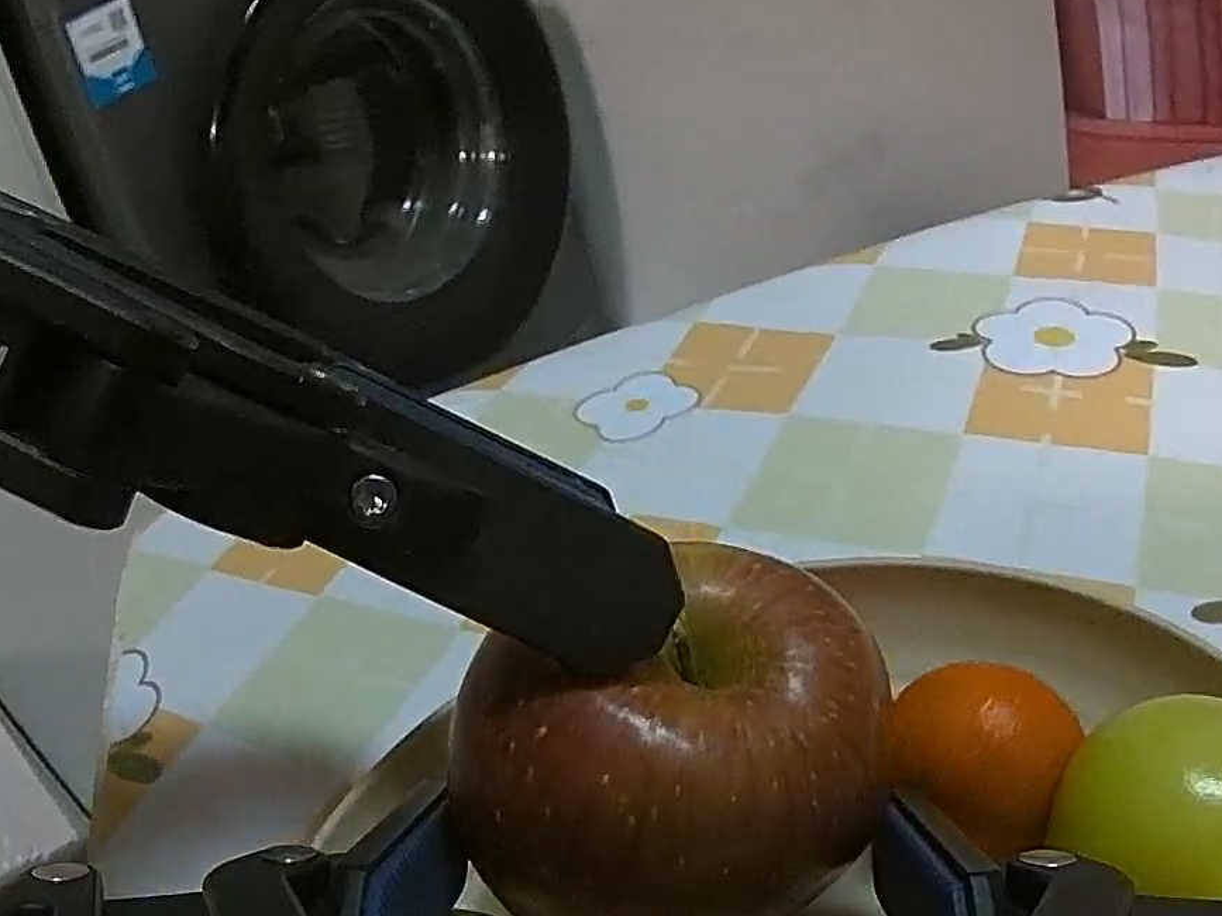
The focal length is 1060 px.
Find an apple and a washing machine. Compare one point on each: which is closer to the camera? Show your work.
Apple: at (660, 812), depth ≈ 11.7 cm
Washing machine: at (276, 37), depth ≈ 77.7 cm
Compare the depths: 11.7 < 77.7
Closer: apple
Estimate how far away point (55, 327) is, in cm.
7.6
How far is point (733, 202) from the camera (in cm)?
117.8
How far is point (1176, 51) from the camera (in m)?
0.59
